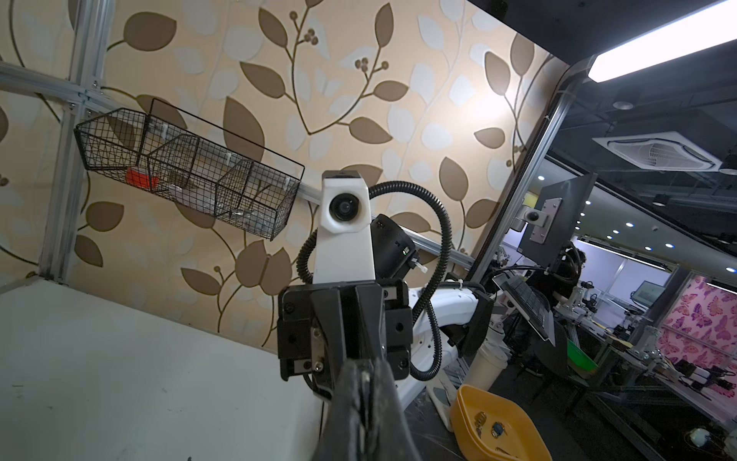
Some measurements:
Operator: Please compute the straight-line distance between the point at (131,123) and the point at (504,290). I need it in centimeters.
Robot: 96.7 centimeters
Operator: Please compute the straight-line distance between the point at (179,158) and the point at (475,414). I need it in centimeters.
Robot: 99.0 centimeters
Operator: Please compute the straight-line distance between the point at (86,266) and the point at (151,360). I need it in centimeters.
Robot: 35.4 centimeters
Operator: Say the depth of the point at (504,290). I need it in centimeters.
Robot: 66.9 centimeters
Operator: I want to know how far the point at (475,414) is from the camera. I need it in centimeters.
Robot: 72.5 centimeters
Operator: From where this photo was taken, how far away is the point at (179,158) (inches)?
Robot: 23.3 inches
